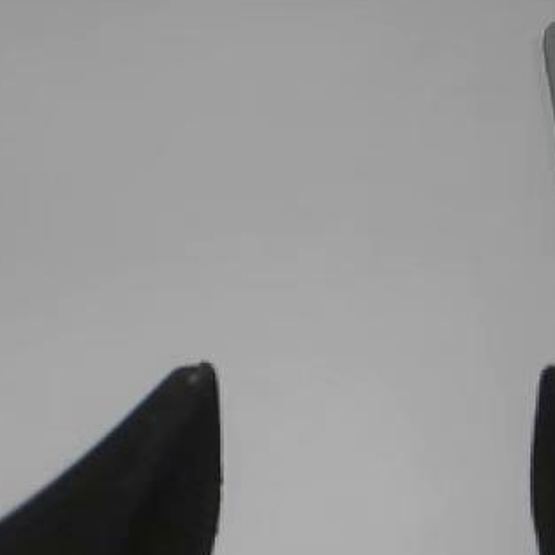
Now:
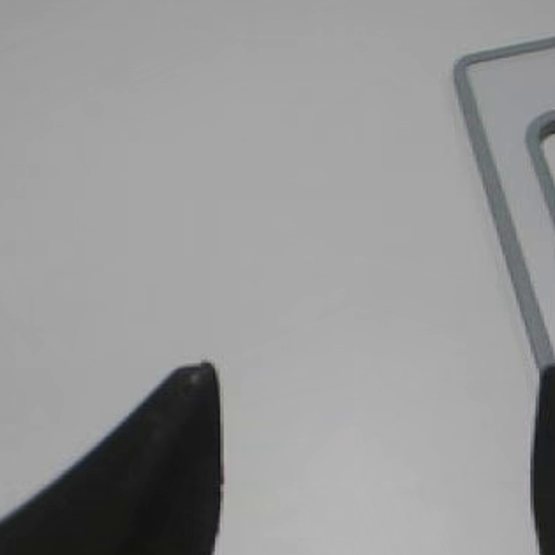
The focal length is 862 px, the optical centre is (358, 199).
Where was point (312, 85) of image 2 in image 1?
[402, 26]
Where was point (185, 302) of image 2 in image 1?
[244, 196]
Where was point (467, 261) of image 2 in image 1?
[532, 208]
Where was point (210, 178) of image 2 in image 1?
[287, 91]
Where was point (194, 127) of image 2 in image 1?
[279, 44]
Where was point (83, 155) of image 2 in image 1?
[166, 50]
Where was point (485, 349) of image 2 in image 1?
[538, 291]
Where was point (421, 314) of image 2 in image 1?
[478, 248]
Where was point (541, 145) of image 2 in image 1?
out of view
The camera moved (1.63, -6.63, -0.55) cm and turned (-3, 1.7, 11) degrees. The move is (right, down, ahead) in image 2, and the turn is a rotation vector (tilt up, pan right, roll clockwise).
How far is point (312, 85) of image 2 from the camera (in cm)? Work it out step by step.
Match in image 1: (402, 26)
Lens distortion: small
With the camera's turn undone = (402, 26) rotated by (3, -1.7, -11) degrees = (338, -24)
Parallax in y = -24 - 85 = -109 px
Pixels from centre = -24 - 199 = -223 px
Depth = (focal length * move down - pixels from centre * move ahead) / parallax = (862 * (-6.63) - (-223) * (-0.55)) / (-109) = (-5715.06 - 122.65) / (-109) = -5837.71 / (-109) = 53.6 cm
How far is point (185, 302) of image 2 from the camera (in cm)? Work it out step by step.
Match in image 1: (244, 196)
Lens distortion: small
With the camera's turn undone = (244, 196) rotated by (3, -1.7, -11) degrees = (215, 175)
Parallax in y = 175 - 302 = -127 px
Pixels from centre = 175 - 199 = -24 px
Depth = (focal length * move down - pixels from centre * move ahead) / parallax = (862 * (-6.63) - (-24) * (-0.55)) / (-127) = (-5715.06 - 13.2) / (-127) = -5728.26 / (-127) = 45.1 cm
